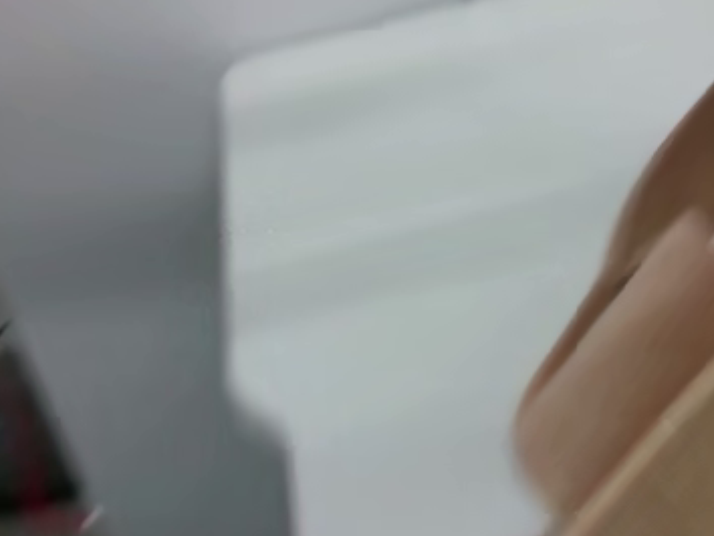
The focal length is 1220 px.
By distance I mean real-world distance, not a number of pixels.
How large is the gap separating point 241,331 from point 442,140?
19.3 centimetres

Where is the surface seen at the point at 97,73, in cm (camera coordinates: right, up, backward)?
(-18.3, 13.9, -89.2)

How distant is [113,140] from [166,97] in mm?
51

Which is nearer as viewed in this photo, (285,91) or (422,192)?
(422,192)

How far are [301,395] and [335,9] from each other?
0.417 meters

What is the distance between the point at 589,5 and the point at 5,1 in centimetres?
39.9

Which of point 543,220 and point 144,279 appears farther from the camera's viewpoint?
point 144,279

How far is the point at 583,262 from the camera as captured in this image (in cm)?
58.6

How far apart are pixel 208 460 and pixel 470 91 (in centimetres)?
45.8

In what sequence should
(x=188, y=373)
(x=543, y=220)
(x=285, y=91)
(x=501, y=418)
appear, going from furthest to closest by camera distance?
(x=188, y=373), (x=285, y=91), (x=543, y=220), (x=501, y=418)

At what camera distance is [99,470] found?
3.483ft

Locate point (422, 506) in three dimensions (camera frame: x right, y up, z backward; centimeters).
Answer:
(2.5, -9.3, -47.3)

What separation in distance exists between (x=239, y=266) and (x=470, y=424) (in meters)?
0.195

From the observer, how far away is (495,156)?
0.692 meters

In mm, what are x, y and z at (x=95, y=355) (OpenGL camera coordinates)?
(-209, -70, -1007)

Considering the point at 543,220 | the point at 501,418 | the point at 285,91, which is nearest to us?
the point at 501,418

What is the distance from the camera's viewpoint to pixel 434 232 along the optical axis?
64.0 cm

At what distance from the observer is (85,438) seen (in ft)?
3.422

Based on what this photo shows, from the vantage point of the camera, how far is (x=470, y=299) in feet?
1.911

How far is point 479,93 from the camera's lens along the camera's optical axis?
0.762m

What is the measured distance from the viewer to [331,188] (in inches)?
27.72

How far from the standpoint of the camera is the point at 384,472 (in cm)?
49.3

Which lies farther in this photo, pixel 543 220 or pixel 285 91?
pixel 285 91
